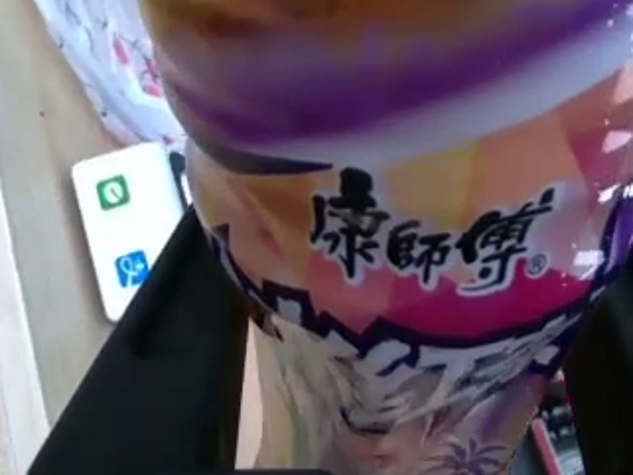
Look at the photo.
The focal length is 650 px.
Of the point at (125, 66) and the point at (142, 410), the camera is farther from the point at (125, 66).
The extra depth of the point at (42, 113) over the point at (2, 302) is 8.0 centimetres.
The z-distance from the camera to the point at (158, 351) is 8.6 centimetres.
